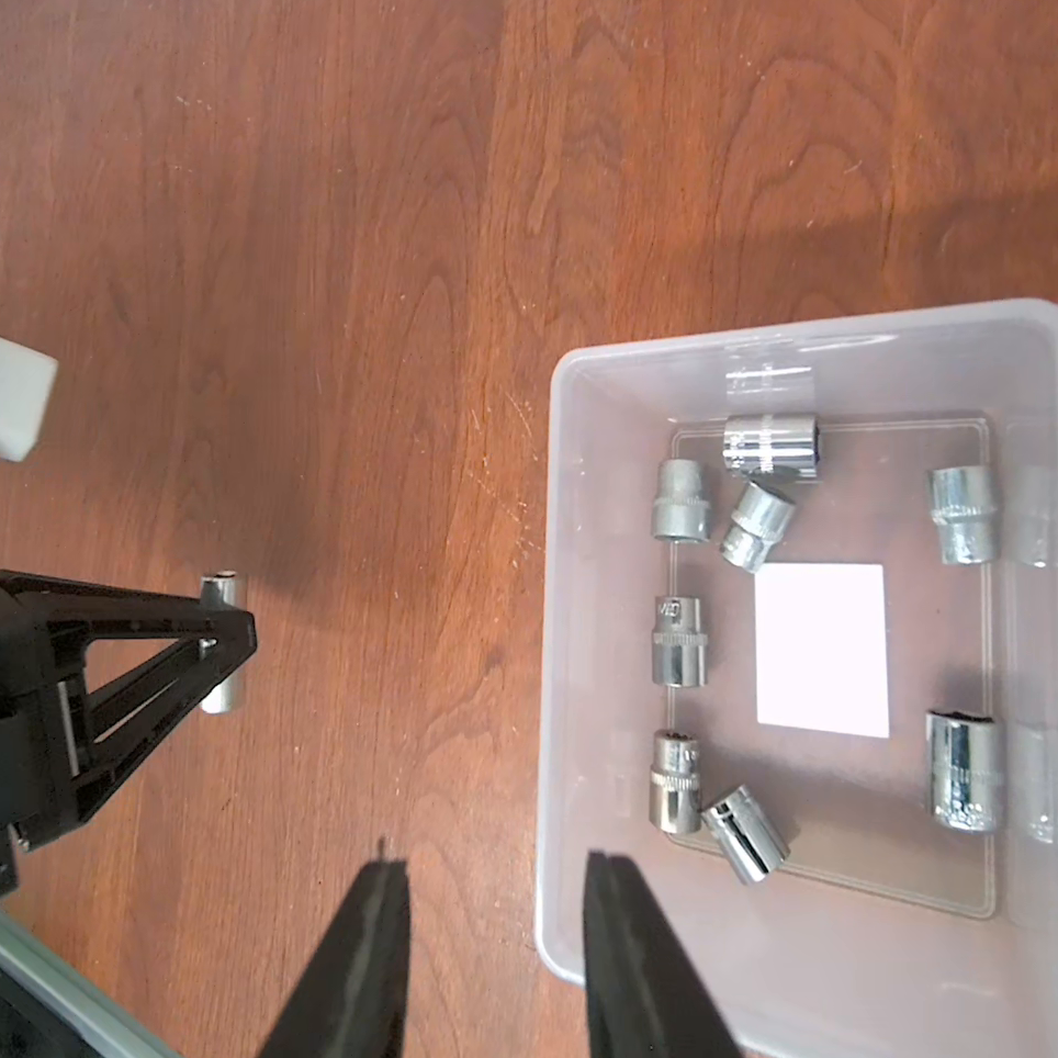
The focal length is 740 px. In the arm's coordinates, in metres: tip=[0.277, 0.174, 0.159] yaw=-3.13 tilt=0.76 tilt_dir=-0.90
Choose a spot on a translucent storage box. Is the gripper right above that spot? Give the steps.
Translucent storage box: at (899, 966)
Spot straight below the gripper: (752, 716)
Offset right in the image ≈ 0.037 m
Offset up in the image ≈ -0.056 m
Image right, in the arm's axes = (cos(yaw), sin(yaw)) = (cos(-3.13), sin(-3.13)) = (-1.000, -0.012)
Image up, in the arm's axes = (-sin(yaw), cos(yaw)) = (0.012, -1.000)
Move = offset right × image right + offset up × image up = 0.037 × (-1.000, -0.012) + (-0.056) × (0.012, -1.000) = (-0.038, 0.056) m
Target = tip + move = (0.277, 0.174) + (-0.038, 0.056) = (0.239, 0.230) m
Distance to move = √((-0.038)² + 0.056²) = 0.068 m
Lined up (within 0.02 m)? 0.068 ≥ 0.02, so no
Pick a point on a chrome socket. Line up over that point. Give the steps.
Chrome socket: at (679, 614)
Spot straight below the gripper: (752, 716)
Offset right in the image ≈ -0.021 m
Offset up in the image ≈ 0.029 m
Image right, in the arm's axes = (cos(yaw), sin(yaw)) = (cos(-3.13), sin(-3.13)) = (-1.000, -0.012)
Image up, in the arm's axes = (-sin(yaw), cos(yaw)) = (0.012, -1.000)
Move = offset right × image right + offset up × image up = -0.021 × (-1.000, -0.012) + 0.029 × (0.012, -1.000) = (0.021, -0.029) m
Target = tip + move = (0.277, 0.174) + (0.021, -0.029) = (0.298, 0.145) m
Distance to move = √(0.021² + (-0.029)²) = 0.036 m
Lined up before moving (within 0.02 m)? 0.036 ≥ 0.02, so no
